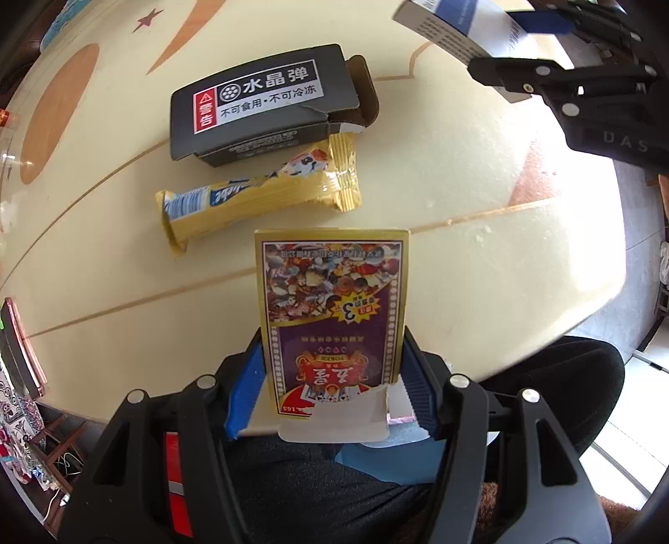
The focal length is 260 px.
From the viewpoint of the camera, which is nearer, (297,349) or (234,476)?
(297,349)

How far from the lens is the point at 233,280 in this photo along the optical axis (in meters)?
0.141

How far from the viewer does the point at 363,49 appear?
0.407 feet

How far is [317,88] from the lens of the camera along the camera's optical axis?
102 mm

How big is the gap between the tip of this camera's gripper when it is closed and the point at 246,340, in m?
0.056

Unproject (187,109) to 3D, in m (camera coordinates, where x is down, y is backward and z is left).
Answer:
(-0.085, -0.101, 0.078)

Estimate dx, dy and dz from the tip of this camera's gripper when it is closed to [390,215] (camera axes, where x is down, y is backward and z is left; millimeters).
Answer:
(-64, -8, -31)

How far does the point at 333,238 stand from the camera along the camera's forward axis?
0.093 metres

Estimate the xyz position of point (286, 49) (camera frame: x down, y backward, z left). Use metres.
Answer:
(-0.146, -0.123, 0.032)

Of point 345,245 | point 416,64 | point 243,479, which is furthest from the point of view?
point 243,479

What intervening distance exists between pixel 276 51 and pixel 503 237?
195 mm

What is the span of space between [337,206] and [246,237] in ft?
0.180

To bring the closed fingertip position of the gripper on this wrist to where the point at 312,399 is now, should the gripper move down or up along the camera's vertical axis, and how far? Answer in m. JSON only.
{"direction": "down", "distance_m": 0.024}

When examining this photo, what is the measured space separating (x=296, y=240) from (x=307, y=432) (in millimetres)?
92

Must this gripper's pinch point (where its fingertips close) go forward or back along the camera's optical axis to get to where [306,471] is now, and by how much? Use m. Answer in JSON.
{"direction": "forward", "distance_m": 0.140}

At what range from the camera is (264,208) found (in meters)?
0.109

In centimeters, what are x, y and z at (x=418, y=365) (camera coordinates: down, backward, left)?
(3.5, -8.6, -3.1)

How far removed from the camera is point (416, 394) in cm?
8.5

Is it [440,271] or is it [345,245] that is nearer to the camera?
[345,245]

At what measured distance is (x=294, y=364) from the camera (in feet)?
0.333

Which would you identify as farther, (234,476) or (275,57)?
(234,476)

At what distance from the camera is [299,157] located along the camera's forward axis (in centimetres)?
10.9

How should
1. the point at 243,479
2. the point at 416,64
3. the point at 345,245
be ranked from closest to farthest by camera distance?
the point at 345,245 < the point at 416,64 < the point at 243,479

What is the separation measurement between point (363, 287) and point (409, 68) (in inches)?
5.79

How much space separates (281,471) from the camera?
25.0 centimetres

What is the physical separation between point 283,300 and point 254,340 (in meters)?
0.023

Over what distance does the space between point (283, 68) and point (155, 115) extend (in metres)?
0.104
